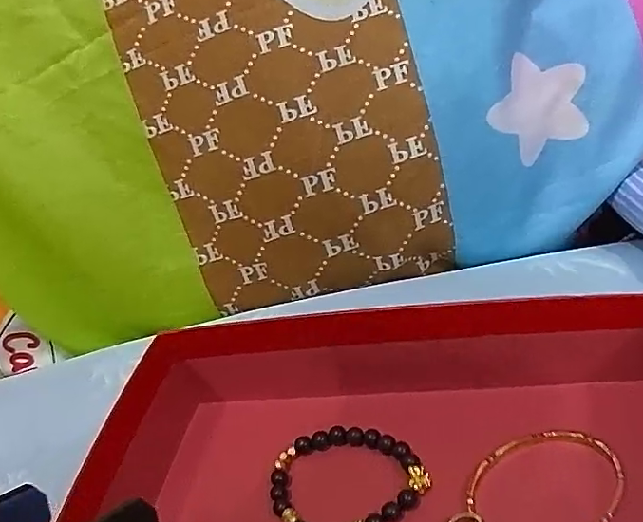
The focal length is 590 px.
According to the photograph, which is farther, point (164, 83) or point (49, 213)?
point (49, 213)

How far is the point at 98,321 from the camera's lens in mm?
353

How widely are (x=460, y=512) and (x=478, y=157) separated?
18.0 cm

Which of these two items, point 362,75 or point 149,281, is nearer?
point 362,75

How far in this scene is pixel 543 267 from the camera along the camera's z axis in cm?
31.1

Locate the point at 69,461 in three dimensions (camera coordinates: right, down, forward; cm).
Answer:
(-15.1, 10.2, 30.4)

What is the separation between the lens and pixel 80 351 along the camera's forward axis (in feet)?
1.201

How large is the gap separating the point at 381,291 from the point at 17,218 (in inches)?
8.78

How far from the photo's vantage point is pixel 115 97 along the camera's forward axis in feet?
0.978

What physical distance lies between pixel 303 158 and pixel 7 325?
236 mm

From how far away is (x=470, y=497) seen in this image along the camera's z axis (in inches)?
7.94

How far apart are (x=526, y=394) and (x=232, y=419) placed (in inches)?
5.67

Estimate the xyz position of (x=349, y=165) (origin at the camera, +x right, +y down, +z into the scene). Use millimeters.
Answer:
(12, -48, 298)

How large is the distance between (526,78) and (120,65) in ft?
0.692

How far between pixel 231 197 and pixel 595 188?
201 millimetres

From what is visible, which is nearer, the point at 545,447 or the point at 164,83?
the point at 545,447

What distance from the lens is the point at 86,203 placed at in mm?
319

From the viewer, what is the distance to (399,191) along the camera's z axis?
0.987 feet

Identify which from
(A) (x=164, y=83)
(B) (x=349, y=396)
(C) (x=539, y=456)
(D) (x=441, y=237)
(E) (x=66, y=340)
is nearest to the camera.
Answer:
(C) (x=539, y=456)

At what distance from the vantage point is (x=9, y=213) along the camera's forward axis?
1.046 feet

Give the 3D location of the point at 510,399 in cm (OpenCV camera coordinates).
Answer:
(8.1, 5.9, 23.9)

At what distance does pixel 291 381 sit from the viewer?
0.278 m

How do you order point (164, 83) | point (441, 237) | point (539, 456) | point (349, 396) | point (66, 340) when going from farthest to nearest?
1. point (66, 340)
2. point (441, 237)
3. point (164, 83)
4. point (349, 396)
5. point (539, 456)
